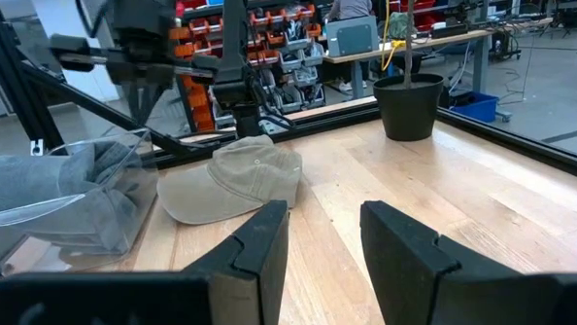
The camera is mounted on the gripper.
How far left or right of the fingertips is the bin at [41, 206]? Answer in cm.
27.4 cm to the left.
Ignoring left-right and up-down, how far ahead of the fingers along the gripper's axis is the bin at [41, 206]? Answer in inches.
7.4 in.
